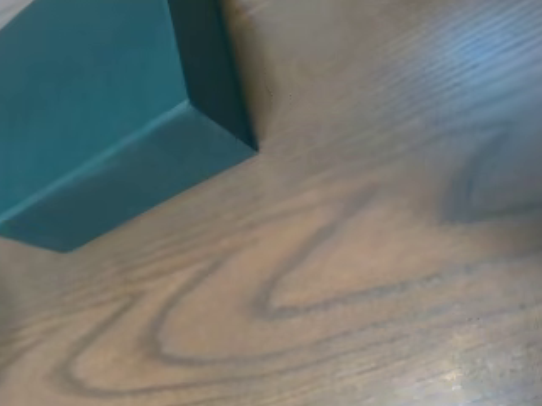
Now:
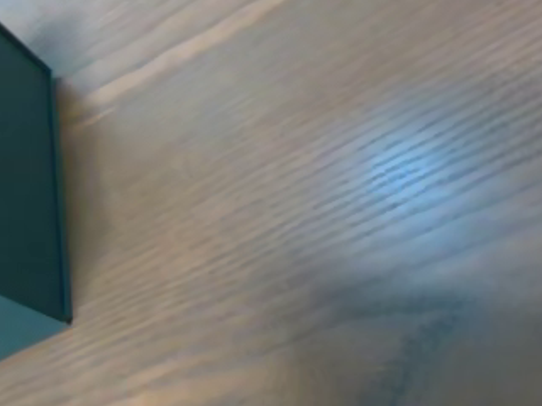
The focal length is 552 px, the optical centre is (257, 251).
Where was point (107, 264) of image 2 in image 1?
[279, 113]
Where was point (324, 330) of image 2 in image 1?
[429, 144]
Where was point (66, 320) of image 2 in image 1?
[255, 149]
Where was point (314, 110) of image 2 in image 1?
[422, 1]
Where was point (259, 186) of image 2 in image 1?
[384, 56]
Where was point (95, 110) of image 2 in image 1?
[255, 3]
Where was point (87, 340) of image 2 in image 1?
[271, 160]
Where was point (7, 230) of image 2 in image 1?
[221, 91]
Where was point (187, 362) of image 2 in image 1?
[341, 169]
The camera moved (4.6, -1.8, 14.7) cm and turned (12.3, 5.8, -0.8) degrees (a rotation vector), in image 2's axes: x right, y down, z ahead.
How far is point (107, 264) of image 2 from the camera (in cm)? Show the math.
Match in image 1: (279, 113)
Lens distortion: small
Corrected for the turn = (279, 113) rotated by (-12.3, -5.8, 0.8) degrees = (224, 234)
Disparity in x = 224 − 107 = 117 px
Pixels from centre = 224 − 257 = -33 px
Depth = (focal length × move right − pixels from centre × move ahead) / disparity = (552 × 4.6 − (-33) × 14.7) / 117 = (2539.2 − (-485.1)) / 117 = 3024.3 / 117 = 25.8 cm
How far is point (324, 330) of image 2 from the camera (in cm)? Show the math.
Match in image 1: (429, 144)
Lens distortion: small
Corrected for the turn = (429, 144) rotated by (-12.3, -5.8, 0.8) degrees = (367, 267)
Disparity in y = 267 − 330 = -63 px
Pixels from centre = 267 − 251 = 16 px
Depth = (focal length × move down − pixels from centre × move ahead) / disparity = (552 × (-1.8) − 16 × 14.7) / (-63) = (-993.6 − 235.2) / (-63) = -1228.8 / (-63) = 19.5 cm
